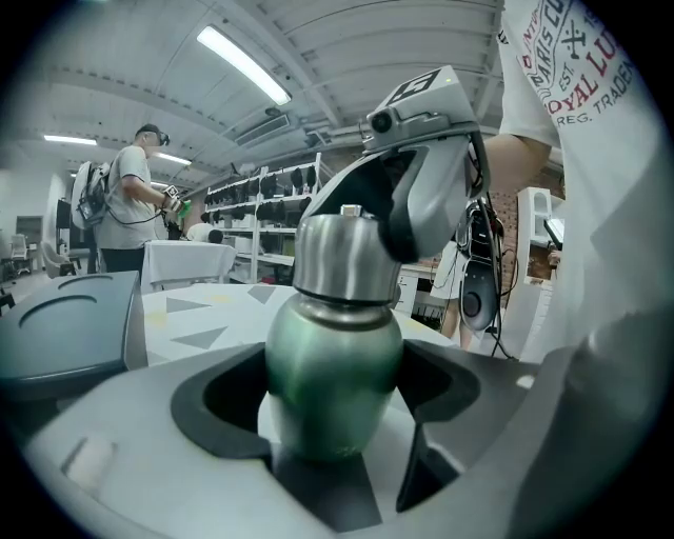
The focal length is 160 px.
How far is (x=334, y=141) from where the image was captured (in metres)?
2.11

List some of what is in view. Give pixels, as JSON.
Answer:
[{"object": "cup", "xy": [335, 358]}]

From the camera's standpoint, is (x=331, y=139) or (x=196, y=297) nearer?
(x=196, y=297)

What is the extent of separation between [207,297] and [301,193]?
1996 millimetres

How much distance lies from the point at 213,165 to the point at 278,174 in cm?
327.8

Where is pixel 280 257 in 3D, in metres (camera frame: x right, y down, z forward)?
(-0.775, -0.128, 2.309)

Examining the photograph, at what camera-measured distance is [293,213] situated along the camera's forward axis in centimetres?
226.7

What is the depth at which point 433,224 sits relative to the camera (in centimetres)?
8.1

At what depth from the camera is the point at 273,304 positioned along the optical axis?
322 mm

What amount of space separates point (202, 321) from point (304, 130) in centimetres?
288.1

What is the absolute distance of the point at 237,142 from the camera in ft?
7.48

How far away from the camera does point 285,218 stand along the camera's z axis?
220.7 cm

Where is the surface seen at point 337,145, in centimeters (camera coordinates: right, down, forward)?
(8.6, -201.8, 228.8)

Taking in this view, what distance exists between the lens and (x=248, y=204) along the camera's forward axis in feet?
7.67

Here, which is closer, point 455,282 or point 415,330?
point 415,330

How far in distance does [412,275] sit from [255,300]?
1.58 m

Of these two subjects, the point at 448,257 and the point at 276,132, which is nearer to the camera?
the point at 448,257

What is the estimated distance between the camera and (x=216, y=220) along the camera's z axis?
2.78 metres
